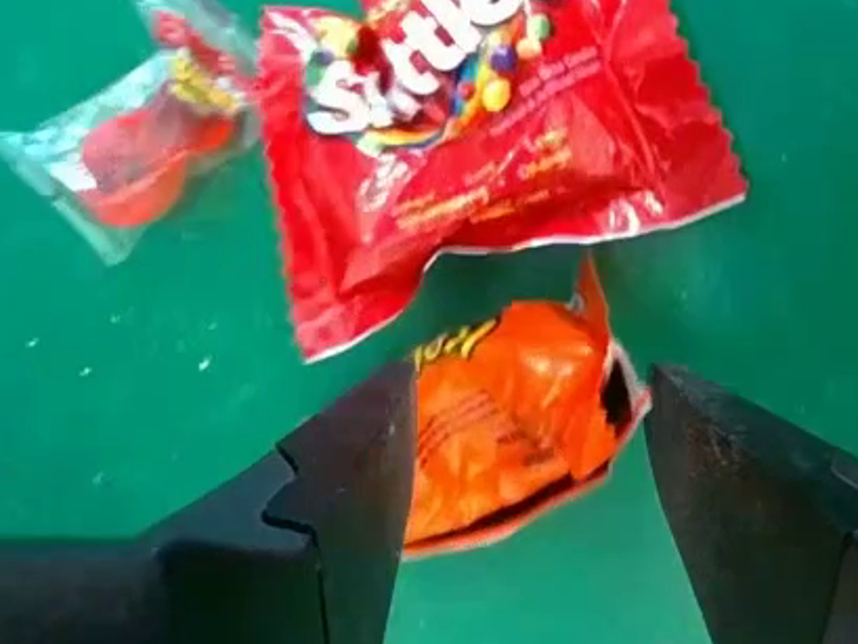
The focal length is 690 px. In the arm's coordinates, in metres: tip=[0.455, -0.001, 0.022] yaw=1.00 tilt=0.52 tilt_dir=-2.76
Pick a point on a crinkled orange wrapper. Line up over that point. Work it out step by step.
Crinkled orange wrapper: pixel (498, 424)
Spot straight below the gripper: (550, 400)
Offset right in the image ≈ -0.010 m
Offset up in the image ≈ -0.005 m
Image right, in the arm's axes = (cos(yaw), sin(yaw)) = (cos(1.00), sin(1.00)) = (0.540, 0.841)
Image up, in the arm's axes = (-sin(yaw), cos(yaw)) = (-0.841, 0.540)
Move = offset right × image right + offset up × image up = -0.010 × (0.540, 0.841) + (-0.005) × (-0.841, 0.540) = (-0.001, -0.011) m
Target = tip + move = (0.455, -0.001) + (-0.001, -0.011) = (0.454, -0.012) m
Distance to move = √((-0.001)² + (-0.011)²) = 0.011 m
Lined up before the move (within 0.02 m)? 0.011 < 0.02, so yes
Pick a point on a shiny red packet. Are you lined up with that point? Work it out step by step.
Shiny red packet: pixel (487, 110)
Spot straight below the gripper: (550, 400)
Offset right in the image ≈ -0.012 m
Offset up in the image ≈ 0.047 m
Image right, in the arm's axes = (cos(yaw), sin(yaw)) = (cos(1.00), sin(1.00)) = (0.540, 0.841)
Image up, in the arm's axes = (-sin(yaw), cos(yaw)) = (-0.841, 0.540)
Move = offset right × image right + offset up × image up = -0.012 × (0.540, 0.841) + 0.047 × (-0.841, 0.540) = (-0.046, 0.015) m
Target = tip + move = (0.455, -0.001) + (-0.046, 0.015) = (0.409, 0.014) m
Distance to move = √((-0.046)² + 0.015²) = 0.048 m
Lined up (within 0.02 m)? 0.048 ≥ 0.02, so no
